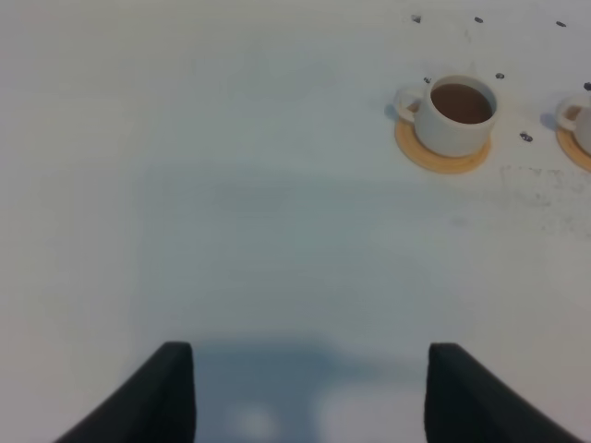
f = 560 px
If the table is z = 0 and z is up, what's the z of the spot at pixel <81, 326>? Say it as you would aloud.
zero centimetres
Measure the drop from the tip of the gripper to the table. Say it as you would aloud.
twenty centimetres
